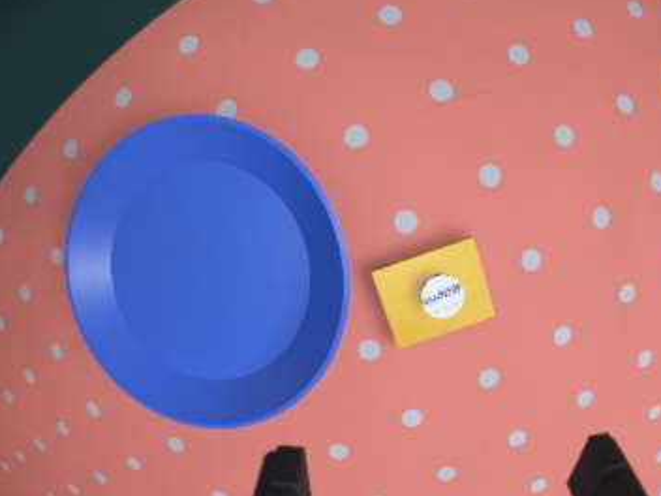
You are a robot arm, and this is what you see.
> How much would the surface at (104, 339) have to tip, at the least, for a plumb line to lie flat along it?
44 degrees
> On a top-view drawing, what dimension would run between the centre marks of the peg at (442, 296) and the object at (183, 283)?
151 mm
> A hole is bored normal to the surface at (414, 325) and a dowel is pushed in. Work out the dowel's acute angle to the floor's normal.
0 degrees
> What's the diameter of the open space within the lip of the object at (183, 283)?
190 mm
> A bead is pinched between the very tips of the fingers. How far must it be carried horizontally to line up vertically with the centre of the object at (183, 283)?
140 mm
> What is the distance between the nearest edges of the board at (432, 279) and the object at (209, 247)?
19 mm
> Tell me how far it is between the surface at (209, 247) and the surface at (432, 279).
138 mm
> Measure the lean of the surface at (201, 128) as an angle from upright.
44 degrees
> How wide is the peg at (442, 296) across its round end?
25 mm
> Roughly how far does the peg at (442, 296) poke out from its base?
6 mm
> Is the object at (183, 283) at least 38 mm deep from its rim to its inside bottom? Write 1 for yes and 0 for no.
0
